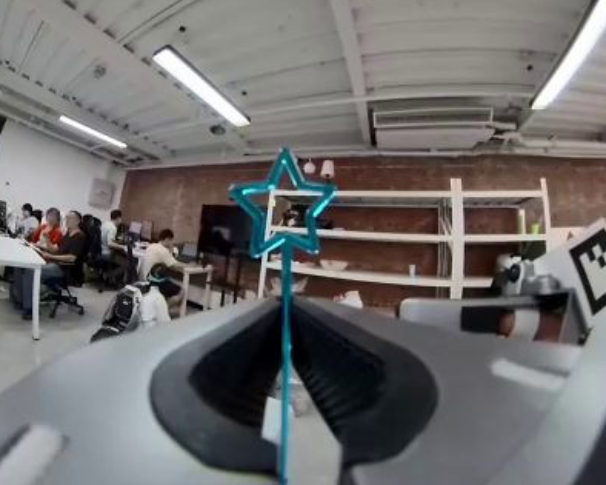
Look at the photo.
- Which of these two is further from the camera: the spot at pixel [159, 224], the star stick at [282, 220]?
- The spot at pixel [159, 224] is deeper.
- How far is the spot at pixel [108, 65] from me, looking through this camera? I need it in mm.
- 1561 mm, roughly.
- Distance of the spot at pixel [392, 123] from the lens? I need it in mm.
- It's roughly 2230 mm from the lens.
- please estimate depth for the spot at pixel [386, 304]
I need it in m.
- It's about 2.873 m away.
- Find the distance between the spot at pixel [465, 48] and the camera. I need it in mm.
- 1320 mm or so.
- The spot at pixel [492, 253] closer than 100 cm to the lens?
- No
